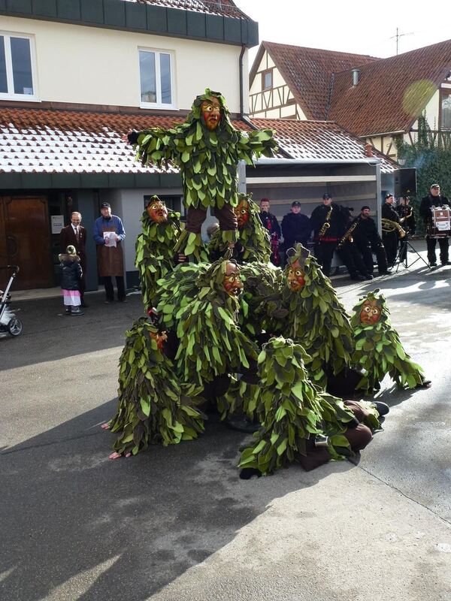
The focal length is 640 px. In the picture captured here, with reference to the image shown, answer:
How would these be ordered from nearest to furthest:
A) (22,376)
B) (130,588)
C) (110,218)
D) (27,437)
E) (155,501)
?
(130,588), (155,501), (27,437), (22,376), (110,218)

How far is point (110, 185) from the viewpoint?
1395cm

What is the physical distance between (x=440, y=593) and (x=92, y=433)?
11.7ft

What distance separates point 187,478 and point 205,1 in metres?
16.3

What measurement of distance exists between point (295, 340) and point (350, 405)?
904 mm

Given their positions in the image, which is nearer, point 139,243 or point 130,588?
point 130,588

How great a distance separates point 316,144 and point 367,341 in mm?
13719

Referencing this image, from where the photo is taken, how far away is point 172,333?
5957mm

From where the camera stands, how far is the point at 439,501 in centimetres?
427

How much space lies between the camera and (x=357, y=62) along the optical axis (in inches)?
1409

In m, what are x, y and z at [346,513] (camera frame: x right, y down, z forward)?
(0.79, 1.39, 4.17)

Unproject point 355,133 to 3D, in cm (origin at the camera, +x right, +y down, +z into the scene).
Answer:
(594, -762, 2919)

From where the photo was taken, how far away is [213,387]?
19.1 feet

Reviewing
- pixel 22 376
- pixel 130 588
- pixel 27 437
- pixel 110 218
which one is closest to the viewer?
pixel 130 588

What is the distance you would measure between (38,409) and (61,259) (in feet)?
18.1

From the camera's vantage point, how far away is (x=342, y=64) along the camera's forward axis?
114 feet

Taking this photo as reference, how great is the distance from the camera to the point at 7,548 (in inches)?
154

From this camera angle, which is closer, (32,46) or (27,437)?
(27,437)

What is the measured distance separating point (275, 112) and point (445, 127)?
8.49 meters

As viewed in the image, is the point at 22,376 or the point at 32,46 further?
the point at 32,46

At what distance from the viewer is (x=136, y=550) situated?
3832 millimetres

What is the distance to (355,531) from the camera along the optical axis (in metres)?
3.93

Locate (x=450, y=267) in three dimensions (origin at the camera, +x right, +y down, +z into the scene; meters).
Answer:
(5.64, -0.82, 16.05)
